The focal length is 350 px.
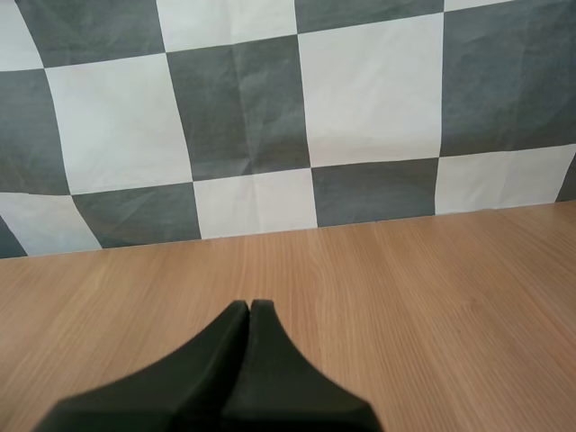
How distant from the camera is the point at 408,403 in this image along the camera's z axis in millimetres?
237

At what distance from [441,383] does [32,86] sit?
538mm

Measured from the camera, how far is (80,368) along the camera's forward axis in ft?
0.972

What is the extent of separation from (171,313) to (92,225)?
0.220 meters

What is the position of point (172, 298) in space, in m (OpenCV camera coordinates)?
(-0.124, 0.083, 0.366)

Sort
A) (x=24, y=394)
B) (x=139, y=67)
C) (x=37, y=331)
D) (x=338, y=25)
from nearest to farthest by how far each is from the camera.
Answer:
(x=24, y=394) < (x=37, y=331) < (x=338, y=25) < (x=139, y=67)

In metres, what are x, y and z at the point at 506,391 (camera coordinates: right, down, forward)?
(0.149, 0.118, 0.238)

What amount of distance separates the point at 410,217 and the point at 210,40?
1.084 ft

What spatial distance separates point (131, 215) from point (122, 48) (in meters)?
0.206

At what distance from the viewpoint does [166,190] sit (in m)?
0.460

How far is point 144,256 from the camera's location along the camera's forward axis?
446mm

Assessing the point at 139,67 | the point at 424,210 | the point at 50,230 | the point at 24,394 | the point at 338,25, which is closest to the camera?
the point at 24,394

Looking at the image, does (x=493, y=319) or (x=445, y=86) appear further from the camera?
(x=445, y=86)

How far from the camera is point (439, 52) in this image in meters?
0.380

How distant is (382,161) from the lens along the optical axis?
43.4cm

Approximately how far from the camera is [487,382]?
0.803 feet

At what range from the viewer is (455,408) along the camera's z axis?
9.08 inches

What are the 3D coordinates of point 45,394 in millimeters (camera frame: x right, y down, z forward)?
(-195, 140, 276)

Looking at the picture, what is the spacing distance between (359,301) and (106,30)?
1.358 feet

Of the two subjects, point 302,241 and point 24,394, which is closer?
point 24,394

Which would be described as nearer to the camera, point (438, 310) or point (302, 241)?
point (438, 310)

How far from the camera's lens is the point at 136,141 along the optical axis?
1.453 feet

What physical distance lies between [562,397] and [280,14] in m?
0.427
